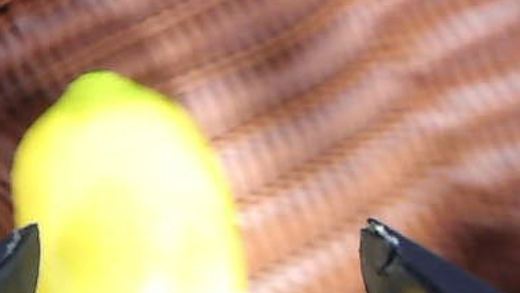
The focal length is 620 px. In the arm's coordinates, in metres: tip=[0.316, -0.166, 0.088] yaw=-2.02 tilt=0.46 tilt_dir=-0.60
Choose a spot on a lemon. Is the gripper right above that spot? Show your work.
Lemon: pixel (117, 176)
Spot straight below the gripper: (197, 235)
Offset right in the image ≈ -0.019 m
Offset up in the image ≈ 0.014 m
Image right, in the arm's axes = (cos(yaw), sin(yaw)) = (cos(-2.02), sin(-2.02)) = (-0.434, -0.901)
Image up, in the arm's axes = (-sin(yaw), cos(yaw)) = (0.901, -0.434)
Move = offset right × image right + offset up × image up = -0.019 × (-0.434, -0.901) + 0.014 × (0.901, -0.434) = (0.021, 0.011) m
Goal = tip + move = (0.316, -0.166) + (0.021, 0.011) = (0.337, -0.155) m
Length of the move = √(0.021² + 0.011²) = 0.024 m
Lined up (within 0.02 m)? 0.024 ≥ 0.02, so no
